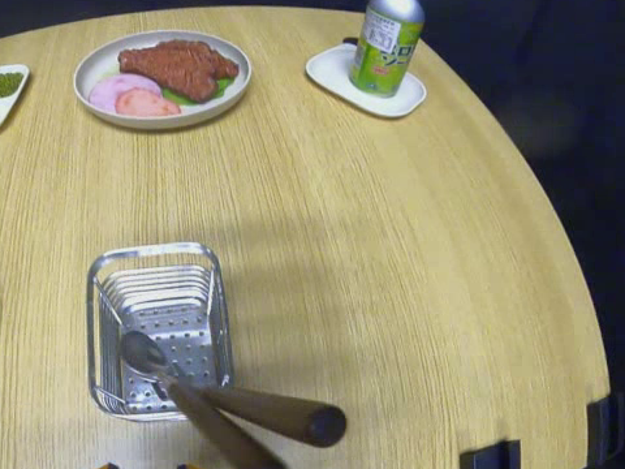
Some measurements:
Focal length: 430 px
How far does the camera sit from the spot at [240, 86] in inches?
17.9 inches.
Work out how far the spot at [103, 364] is from the camera's viewpoint. (Unit: inches)
8.4 inches.
Where along the depth axis is the spot at [511, 248], counting from the camera in inches?
17.2 inches.
What's the camera depth reading for the spot at [37, 325] in inches?
10.9 inches.
does the camera sit more than 6.7 inches from the spot at [445, 287]
Answer yes or no.
Yes.
Guess how far the spot at [406, 64] is from the lens. (Unit: inches)
18.7 inches.
